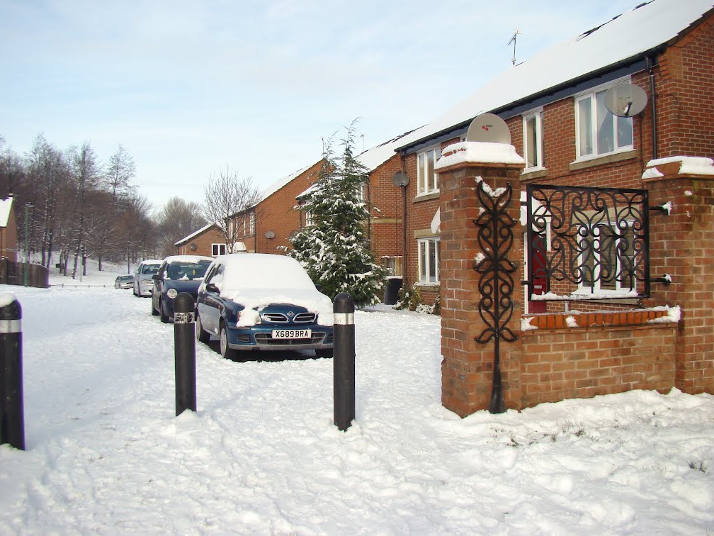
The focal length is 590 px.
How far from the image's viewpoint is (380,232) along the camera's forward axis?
22732mm

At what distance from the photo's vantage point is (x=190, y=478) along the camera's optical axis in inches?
144

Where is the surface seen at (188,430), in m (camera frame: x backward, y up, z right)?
(-4.55, -1.26, -1.30)

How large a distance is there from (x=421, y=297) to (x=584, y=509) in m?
15.7

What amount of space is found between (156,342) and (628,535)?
28.0 feet

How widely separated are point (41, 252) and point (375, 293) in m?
65.1

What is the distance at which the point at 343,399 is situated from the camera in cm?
453

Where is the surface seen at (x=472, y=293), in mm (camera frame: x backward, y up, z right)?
(-4740, -202, 934)

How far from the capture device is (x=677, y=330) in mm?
5664

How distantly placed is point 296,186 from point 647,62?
31768 mm

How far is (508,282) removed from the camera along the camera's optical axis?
484 centimetres

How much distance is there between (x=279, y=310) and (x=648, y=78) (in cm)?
828

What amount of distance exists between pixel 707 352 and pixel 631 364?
0.96 meters

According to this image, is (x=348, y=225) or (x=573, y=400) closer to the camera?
(x=573, y=400)

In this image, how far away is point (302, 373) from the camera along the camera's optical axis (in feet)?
23.1

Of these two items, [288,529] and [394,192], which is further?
[394,192]

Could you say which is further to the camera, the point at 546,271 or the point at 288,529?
the point at 546,271

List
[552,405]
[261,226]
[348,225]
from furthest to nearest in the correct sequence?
[261,226] > [348,225] > [552,405]

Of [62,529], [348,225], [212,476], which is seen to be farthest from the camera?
[348,225]

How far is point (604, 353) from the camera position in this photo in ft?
17.3

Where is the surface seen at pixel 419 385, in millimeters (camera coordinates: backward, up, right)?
(-6295, -1255, 672)

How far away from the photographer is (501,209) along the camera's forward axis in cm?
480

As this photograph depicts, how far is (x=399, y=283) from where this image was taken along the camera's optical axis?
73.0 feet
